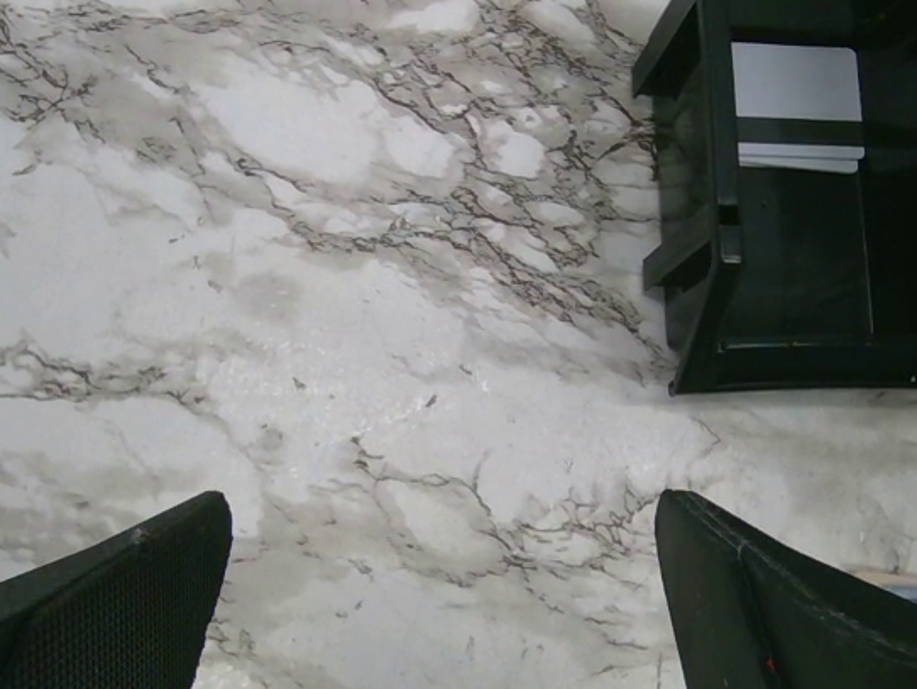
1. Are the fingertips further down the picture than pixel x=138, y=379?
yes
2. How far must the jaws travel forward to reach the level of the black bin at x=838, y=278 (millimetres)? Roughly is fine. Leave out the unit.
180
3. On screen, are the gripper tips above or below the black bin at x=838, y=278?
below
